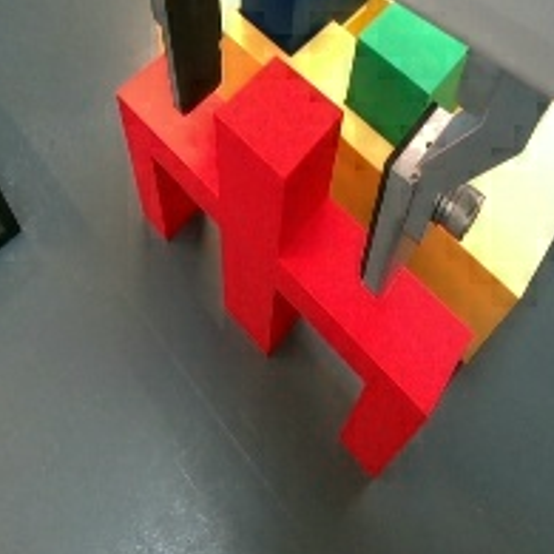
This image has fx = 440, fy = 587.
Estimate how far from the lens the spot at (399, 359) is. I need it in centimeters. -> 14.6 centimeters
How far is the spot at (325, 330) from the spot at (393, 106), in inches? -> 3.2 inches
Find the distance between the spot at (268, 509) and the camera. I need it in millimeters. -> 188 millimeters
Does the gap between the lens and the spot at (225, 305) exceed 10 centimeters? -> yes
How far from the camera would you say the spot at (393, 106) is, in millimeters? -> 189 millimeters
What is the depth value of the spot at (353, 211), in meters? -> 0.218 meters
